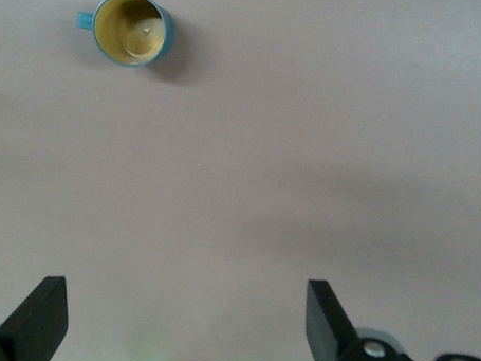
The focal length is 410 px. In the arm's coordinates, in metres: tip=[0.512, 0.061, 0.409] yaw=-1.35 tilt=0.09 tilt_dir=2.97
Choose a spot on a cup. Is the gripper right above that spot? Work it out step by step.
Cup: at (133, 31)
Spot straight below the gripper: (216, 123)
Error right in the image ≈ -0.110 m
Error up in the image ≈ 0.124 m
Image right, in the arm's axes = (cos(yaw), sin(yaw)) = (cos(-1.35), sin(-1.35)) = (0.219, -0.976)
Image up, in the arm's axes = (-sin(yaw), cos(yaw)) = (0.976, 0.219)
Move = error right × image right + error up × image up = -0.110 × (0.219, -0.976) + 0.124 × (0.976, 0.219) = (0.097, 0.135) m
Target = tip + move = (0.512, 0.061) + (0.097, 0.135) = (0.609, 0.196) m
Length of the move = √(0.097² + 0.135²) = 0.166 m
Lined up (within 0.02 m)? 0.166 ≥ 0.02, so no
